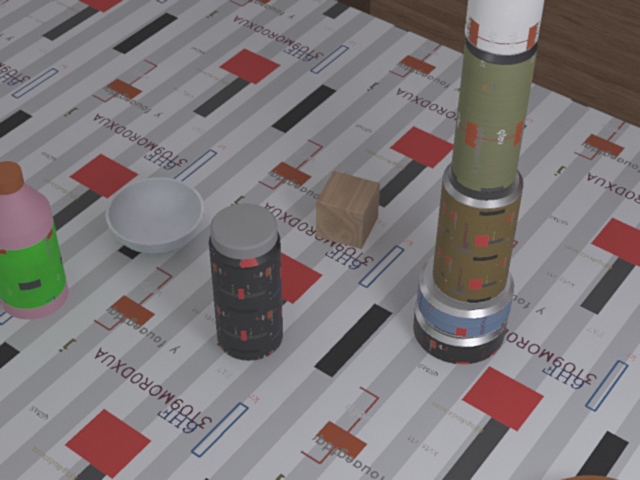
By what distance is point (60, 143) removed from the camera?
1.265 meters

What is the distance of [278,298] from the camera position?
1009mm

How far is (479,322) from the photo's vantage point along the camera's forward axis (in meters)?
1.006

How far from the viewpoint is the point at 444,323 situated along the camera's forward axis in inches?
39.93

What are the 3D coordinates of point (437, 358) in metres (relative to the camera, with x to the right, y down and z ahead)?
(0.106, 0.107, 1.045)

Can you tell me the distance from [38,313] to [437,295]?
37.3 cm

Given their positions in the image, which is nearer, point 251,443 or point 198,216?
point 251,443

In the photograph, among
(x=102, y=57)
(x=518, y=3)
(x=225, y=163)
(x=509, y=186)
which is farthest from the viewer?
(x=102, y=57)

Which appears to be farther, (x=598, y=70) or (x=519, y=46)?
(x=598, y=70)

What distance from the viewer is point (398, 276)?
1.125 m

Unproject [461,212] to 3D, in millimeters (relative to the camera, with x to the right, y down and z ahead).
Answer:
(114, -22, 932)

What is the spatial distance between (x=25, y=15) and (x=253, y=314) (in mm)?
641

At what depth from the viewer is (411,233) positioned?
1168 mm

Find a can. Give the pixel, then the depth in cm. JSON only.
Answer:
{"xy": [475, 240], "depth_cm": 94.7}

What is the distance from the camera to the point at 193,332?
107.3cm

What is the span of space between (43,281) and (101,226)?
131 mm

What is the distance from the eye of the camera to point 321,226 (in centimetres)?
115.0

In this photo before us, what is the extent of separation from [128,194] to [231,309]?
23.5 centimetres
